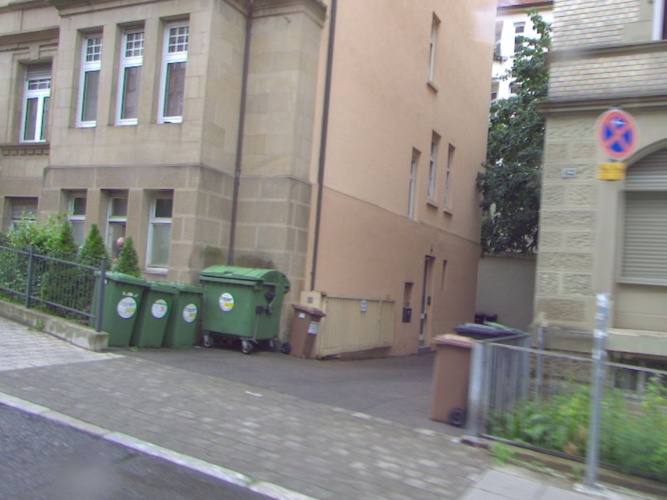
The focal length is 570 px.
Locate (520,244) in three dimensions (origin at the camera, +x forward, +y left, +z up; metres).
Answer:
(25.15, -8.51, 0.25)

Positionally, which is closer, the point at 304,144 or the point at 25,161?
the point at 304,144

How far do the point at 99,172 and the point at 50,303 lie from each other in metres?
3.55

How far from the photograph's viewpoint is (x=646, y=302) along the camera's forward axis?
7744mm

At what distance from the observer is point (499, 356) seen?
622 cm

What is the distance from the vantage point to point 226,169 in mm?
11416

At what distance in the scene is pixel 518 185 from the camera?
1928cm

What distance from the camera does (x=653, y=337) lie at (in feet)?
24.7

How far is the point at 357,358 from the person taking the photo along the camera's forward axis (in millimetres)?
13312

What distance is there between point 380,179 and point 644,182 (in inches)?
279

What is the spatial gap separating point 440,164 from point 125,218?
951cm

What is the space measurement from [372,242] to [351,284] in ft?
4.25

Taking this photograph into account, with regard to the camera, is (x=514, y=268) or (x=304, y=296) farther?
(x=514, y=268)

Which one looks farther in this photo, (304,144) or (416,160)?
(416,160)

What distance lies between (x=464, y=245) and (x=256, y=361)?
1208 centimetres

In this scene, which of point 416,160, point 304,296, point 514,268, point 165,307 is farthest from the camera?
point 514,268

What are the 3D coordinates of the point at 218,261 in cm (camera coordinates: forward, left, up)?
(1123, 212, -22)

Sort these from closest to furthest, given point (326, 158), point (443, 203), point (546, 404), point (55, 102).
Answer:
1. point (546, 404)
2. point (326, 158)
3. point (55, 102)
4. point (443, 203)

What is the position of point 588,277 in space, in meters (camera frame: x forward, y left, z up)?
(8.10, -3.81, -0.38)

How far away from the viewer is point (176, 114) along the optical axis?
12134mm

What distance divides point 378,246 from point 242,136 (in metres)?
4.23

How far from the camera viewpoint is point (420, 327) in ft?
54.0

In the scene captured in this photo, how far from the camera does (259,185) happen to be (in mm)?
11310
